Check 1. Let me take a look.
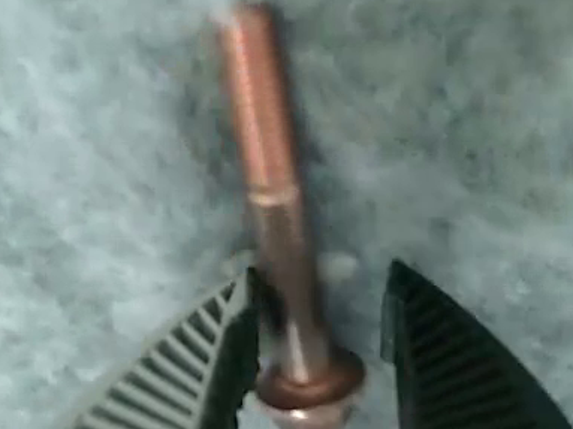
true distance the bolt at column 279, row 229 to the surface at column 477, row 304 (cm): 4.2
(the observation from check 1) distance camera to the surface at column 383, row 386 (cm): 13.9
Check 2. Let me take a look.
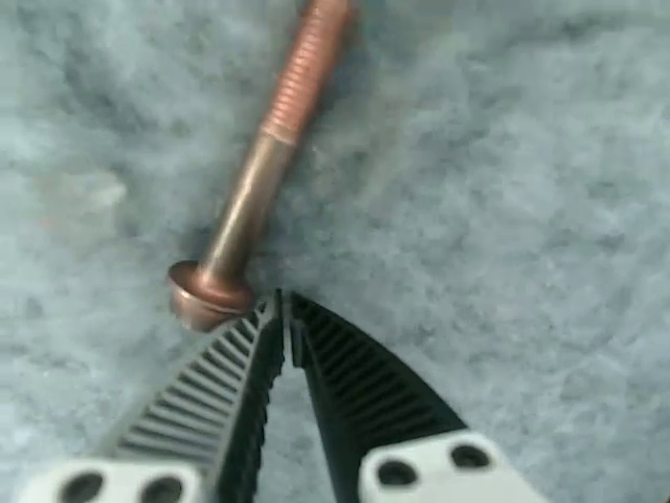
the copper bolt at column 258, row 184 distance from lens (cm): 11.2
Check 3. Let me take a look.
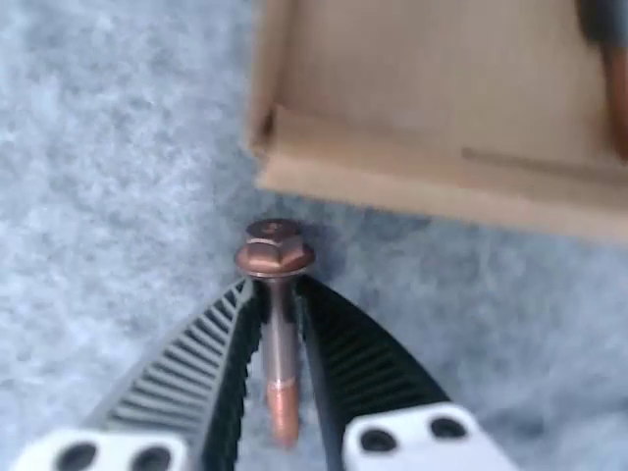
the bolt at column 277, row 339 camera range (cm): 12.4
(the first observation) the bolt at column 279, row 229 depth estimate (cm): 11.8
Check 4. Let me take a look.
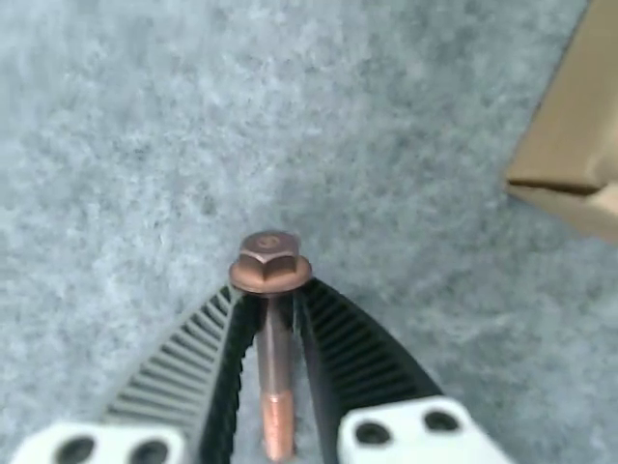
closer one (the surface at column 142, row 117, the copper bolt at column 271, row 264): copper bolt at column 271, row 264
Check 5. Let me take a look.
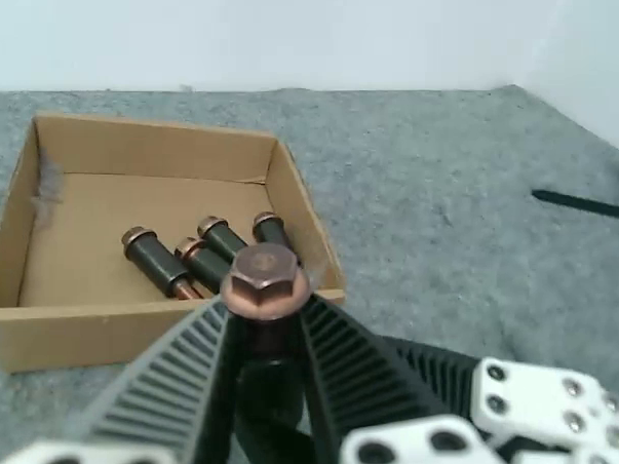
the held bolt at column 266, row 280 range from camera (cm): 11.3
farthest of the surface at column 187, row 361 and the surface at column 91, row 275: surface at column 91, row 275
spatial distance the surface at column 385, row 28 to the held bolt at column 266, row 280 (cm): 57.3
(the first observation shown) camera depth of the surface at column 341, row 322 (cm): 13.3
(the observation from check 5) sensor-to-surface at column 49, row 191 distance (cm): 35.7
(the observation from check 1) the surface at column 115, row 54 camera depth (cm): 11.0
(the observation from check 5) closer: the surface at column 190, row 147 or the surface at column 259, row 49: surface at column 190, row 147
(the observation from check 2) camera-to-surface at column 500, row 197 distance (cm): 11.8
